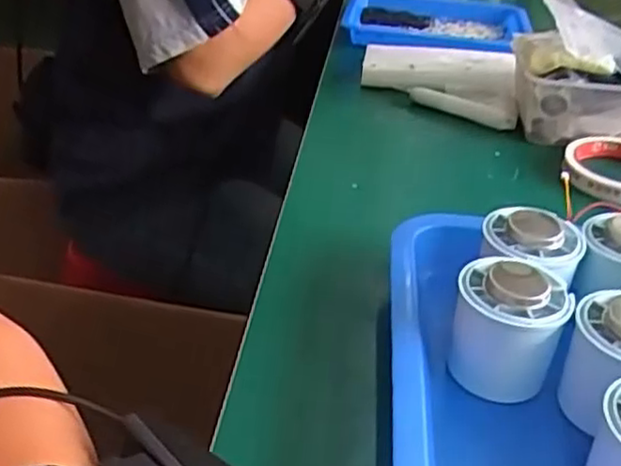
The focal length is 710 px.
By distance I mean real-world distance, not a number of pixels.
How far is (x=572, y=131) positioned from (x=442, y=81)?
0.133 m

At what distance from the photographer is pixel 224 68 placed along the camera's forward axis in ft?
2.291

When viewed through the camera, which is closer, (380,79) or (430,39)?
(380,79)

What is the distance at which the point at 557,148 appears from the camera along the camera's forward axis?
58.4 cm

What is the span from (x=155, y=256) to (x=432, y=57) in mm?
422

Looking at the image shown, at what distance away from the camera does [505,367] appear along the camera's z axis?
33.9cm

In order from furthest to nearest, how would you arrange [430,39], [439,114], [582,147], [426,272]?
[430,39]
[439,114]
[582,147]
[426,272]

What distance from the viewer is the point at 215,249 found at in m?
0.864

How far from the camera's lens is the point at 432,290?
1.404ft

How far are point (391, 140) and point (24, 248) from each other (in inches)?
26.94

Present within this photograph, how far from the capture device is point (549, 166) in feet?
1.887

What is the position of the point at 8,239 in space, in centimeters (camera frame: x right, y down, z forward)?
(-46.3, 0.9, 111.7)

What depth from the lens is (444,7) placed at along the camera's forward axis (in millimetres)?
867

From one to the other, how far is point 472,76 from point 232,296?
41.1 cm

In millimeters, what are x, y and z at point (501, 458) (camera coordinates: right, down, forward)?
(94, 112, 348)

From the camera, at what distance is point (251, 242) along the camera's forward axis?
0.866m

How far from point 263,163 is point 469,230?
41.8cm

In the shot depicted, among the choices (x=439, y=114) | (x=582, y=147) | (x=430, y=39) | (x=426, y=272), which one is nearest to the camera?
(x=426, y=272)

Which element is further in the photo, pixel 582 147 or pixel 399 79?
pixel 399 79

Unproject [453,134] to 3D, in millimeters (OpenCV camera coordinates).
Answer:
(133, -92, 660)

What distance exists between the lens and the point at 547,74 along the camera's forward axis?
0.571 m

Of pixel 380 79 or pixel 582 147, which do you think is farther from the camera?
pixel 380 79

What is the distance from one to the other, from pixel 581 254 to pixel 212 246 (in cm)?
55.6
